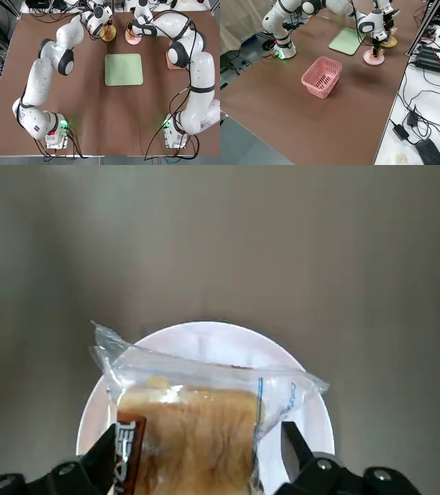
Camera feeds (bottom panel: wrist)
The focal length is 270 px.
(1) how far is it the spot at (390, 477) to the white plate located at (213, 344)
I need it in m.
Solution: about 0.14 m
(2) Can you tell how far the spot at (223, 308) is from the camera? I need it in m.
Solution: about 0.22 m
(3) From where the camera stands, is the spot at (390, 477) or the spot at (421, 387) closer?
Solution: the spot at (390, 477)
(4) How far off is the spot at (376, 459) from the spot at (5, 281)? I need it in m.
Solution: about 0.34 m
